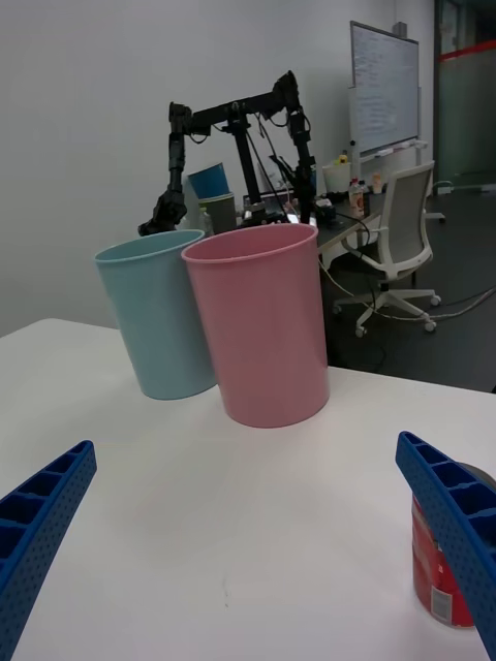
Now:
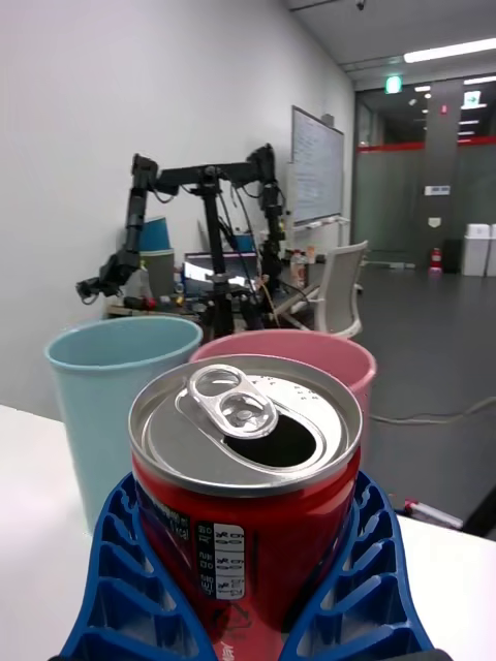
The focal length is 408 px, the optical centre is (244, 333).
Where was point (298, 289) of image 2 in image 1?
[356, 219]
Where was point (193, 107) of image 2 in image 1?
[243, 45]
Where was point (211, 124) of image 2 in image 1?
[263, 60]
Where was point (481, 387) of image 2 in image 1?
out of view
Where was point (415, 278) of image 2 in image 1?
out of view
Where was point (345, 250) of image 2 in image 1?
[409, 173]
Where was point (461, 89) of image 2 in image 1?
out of view
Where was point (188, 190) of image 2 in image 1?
[220, 129]
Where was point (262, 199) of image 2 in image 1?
[290, 127]
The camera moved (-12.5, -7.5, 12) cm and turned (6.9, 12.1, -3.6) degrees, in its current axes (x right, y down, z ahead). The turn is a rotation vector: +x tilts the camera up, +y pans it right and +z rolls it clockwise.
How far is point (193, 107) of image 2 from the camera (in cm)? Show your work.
In image 1: (243, 45)
Lens distortion: too large to triangulate
Depth ≈ 243.6 cm
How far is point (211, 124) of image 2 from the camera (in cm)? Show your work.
In image 1: (263, 60)
Lens distortion: too large to triangulate
Depth ≈ 263.6 cm
